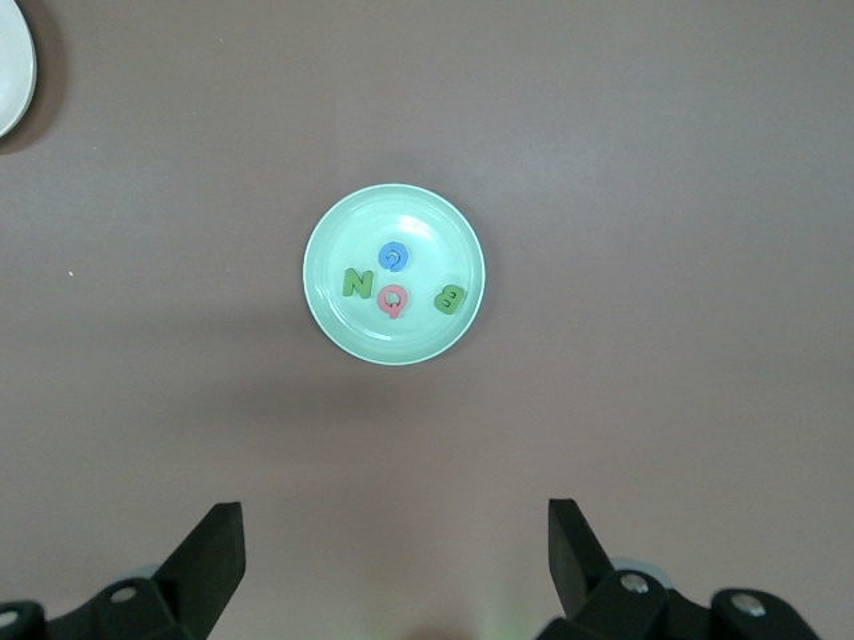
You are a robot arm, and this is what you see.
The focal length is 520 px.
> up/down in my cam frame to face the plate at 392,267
up
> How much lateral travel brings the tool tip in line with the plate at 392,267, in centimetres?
left: 2.7
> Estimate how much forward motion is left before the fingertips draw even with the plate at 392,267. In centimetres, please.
42.9
